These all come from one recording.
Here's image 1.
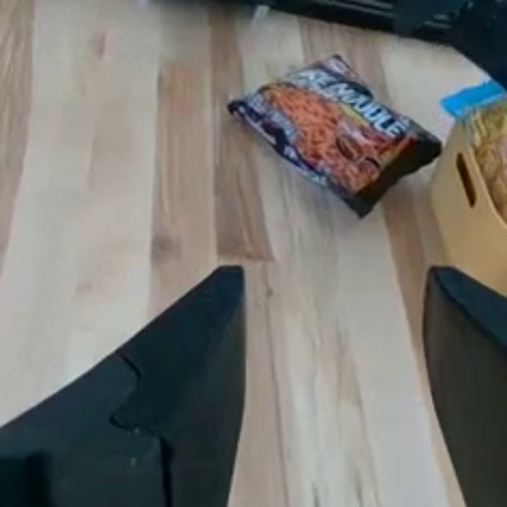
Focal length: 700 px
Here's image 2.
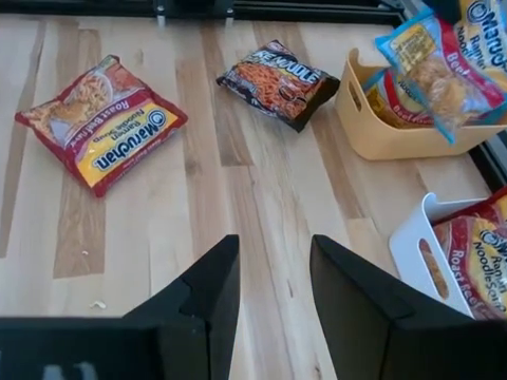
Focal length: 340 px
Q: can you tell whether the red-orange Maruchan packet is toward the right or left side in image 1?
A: right
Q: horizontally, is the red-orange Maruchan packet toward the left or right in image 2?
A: left
